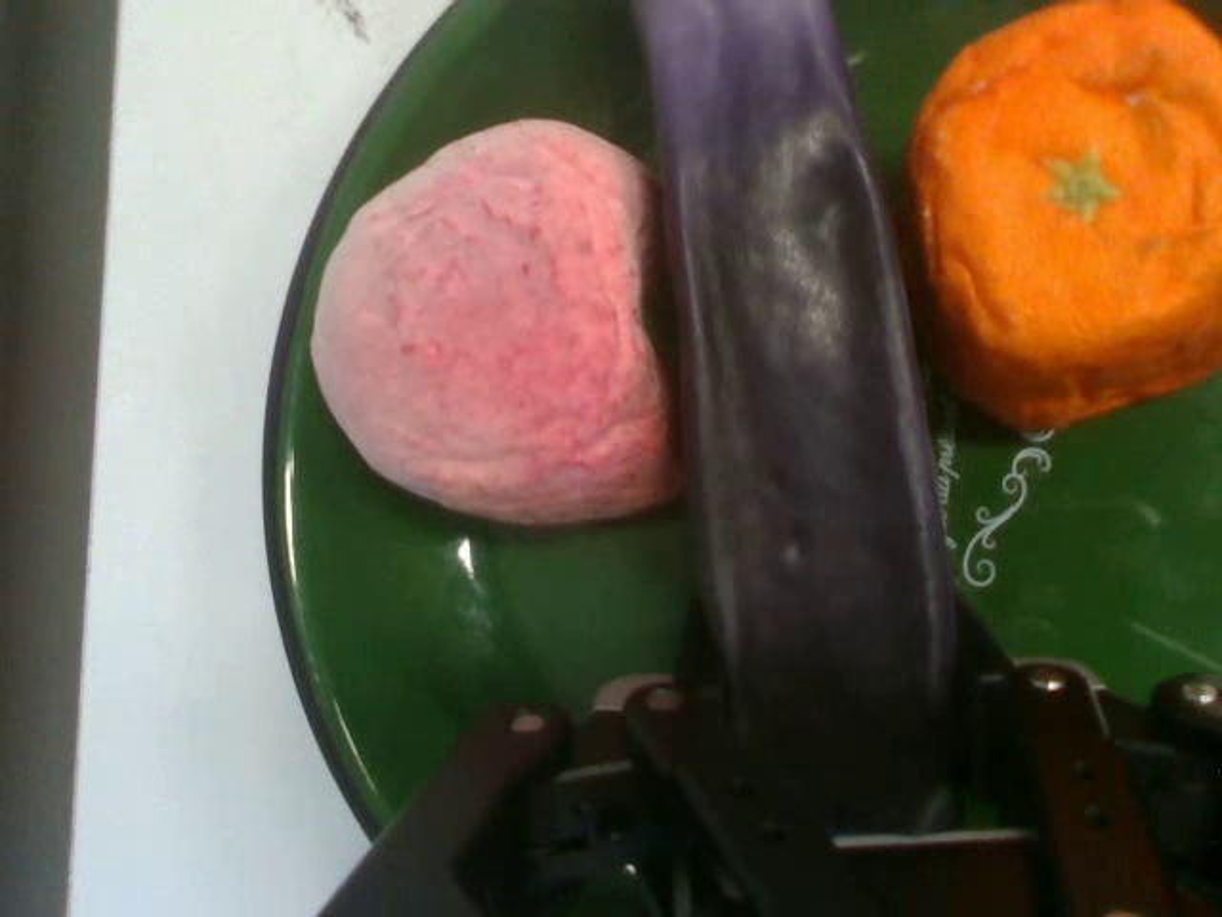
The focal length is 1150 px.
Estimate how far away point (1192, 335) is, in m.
0.17
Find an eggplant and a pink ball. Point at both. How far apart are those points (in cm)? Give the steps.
Eggplant: pixel (821, 539), depth: about 16.0 cm
Pink ball: pixel (485, 362), depth: about 18.3 cm
Gap across the image: about 5.6 cm
Depth gap = 18.3 - 16.0 = 2.3 cm
Straight-line distance = sqrt(gap across the image^2 + depth gap^2) = sqrt(5.6^2 + 2.3^2) = 6.1 cm
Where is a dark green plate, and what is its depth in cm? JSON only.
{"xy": [426, 612], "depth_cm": 23.2}
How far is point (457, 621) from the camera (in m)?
0.23
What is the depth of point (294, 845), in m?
0.25
